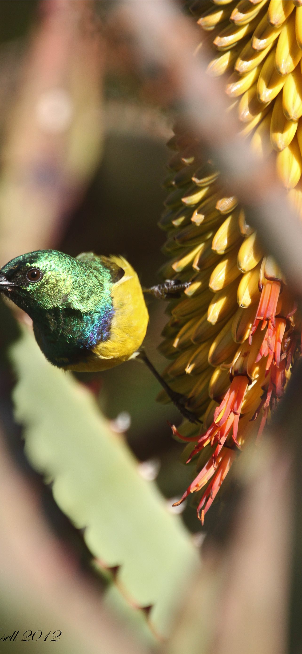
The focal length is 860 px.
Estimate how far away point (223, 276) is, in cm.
28.1
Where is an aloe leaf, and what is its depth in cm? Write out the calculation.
Location: (101, 486)
Endpoints: (14, 345), (176, 609)
Size in pixels = √((176 - 14)² + (609 - 345)²) = 310 px
Actual size ≈ 11.0 cm
Distance = focal length · actual size / size in pixels = 860 · 11.0 / 310 = 30.5 cm
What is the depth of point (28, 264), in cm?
31.9
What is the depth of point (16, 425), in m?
0.31
